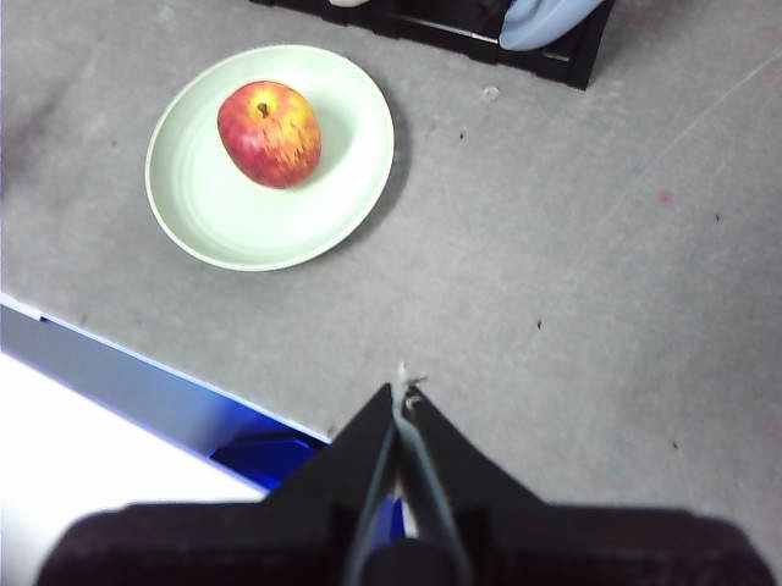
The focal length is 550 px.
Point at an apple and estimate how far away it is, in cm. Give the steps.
Position in the image: (270, 133)
Edges: (237, 166), (305, 99)
Size in the image = √((305 − 237)² + (166 − 99)²) = 95 px
Physical size ≈ 6.9 cm
Distance from the camera = focal length × physical size / size in the image = 550 × 6.9 / 95 = 39.9 cm
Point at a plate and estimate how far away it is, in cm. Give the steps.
Position in the image: (233, 220)
Edges: (147, 158), (392, 158)
Size in the image = 392 − 147 = 245 px
Physical size ≈ 19.7 cm
Distance from the camera = focal length × physical size / size in the image = 550 × 19.7 / 245 = 44.2 cm
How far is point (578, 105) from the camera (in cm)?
43.6
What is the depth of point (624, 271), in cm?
39.1
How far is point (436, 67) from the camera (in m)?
0.466
